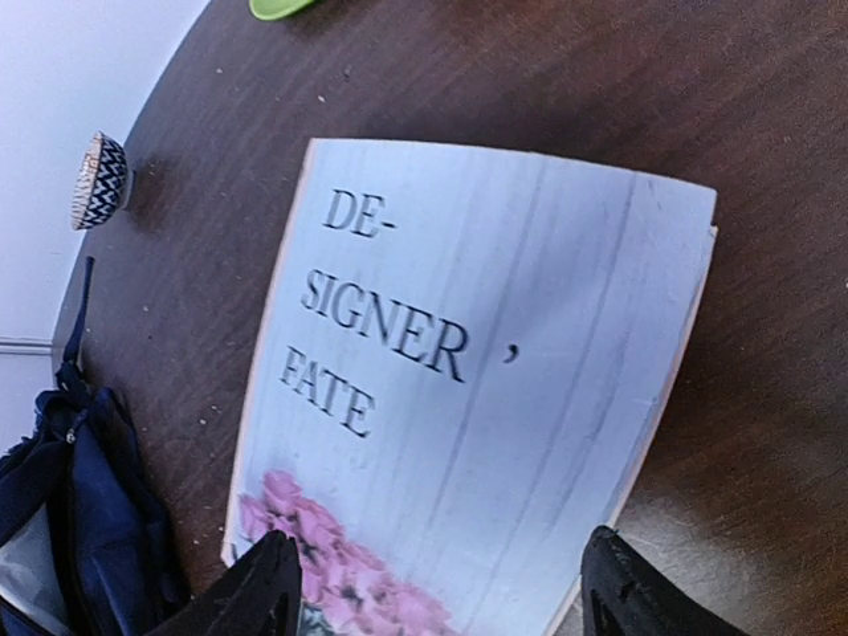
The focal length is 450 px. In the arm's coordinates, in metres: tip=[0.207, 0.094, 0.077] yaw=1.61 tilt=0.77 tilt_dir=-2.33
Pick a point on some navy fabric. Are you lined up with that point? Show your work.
Navy fabric: at (77, 469)
Going straight down, the gripper lands at: (548, 483)
Gap right in the image ~ -0.432 m
Gap up in the image ~ -0.067 m (measured parallel to the ground, though from here the point appears above the landing spot)
Image right, in the arm's axes = (cos(yaw), sin(yaw)) = (cos(1.61), sin(1.61)) = (-0.039, 0.999)
Image up, in the arm's axes = (-sin(yaw), cos(yaw)) = (-0.999, -0.039)
Move = gap right * image right + gap up * image up = -0.432 * (-0.039, 0.999) + (-0.067) * (-0.999, -0.039) = (0.084, -0.429) m
Goal = tip + move = (0.207, 0.094) + (0.084, -0.429) = (0.291, -0.335) m
Length of the move = sqrt(0.084**2 + (-0.429)**2) = 0.437 m
Lined up (within 0.02 m)? 0.437 >= 0.02, so no
